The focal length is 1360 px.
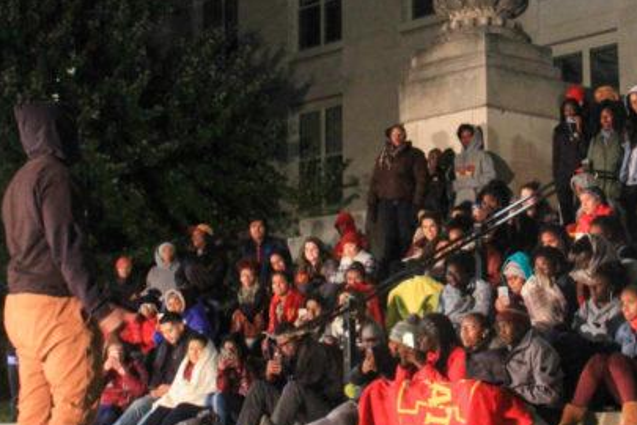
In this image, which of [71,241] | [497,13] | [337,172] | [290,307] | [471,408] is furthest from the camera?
[337,172]

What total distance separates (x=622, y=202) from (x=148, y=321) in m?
5.74

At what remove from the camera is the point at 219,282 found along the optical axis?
17.7 m

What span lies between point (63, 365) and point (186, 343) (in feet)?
26.4

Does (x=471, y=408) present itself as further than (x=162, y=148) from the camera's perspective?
No

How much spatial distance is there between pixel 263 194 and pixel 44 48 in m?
5.26

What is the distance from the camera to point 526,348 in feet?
35.2

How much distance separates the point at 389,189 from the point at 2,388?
71.1 feet

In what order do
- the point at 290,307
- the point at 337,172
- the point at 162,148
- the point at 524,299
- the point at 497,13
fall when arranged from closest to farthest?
the point at 524,299 < the point at 290,307 < the point at 497,13 < the point at 162,148 < the point at 337,172

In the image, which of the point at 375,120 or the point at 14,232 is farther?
the point at 375,120

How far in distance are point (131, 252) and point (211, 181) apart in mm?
2362

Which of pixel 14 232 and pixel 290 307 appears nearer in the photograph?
pixel 14 232

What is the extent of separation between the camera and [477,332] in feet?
37.1

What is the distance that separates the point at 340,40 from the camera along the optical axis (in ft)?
105

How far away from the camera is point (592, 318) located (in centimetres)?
1138

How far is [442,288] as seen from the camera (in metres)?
13.7

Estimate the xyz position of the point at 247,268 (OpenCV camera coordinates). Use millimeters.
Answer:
(-848, 673, 16474)

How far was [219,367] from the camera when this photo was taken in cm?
1358

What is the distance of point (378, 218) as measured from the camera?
17.0 m

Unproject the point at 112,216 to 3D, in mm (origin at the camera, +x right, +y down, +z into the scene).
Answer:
(-3612, 69, 24192)

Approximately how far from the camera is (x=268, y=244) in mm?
17291

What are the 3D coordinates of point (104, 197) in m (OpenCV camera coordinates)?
(-3.67, -0.26, 23.69)

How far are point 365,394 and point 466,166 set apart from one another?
593 centimetres
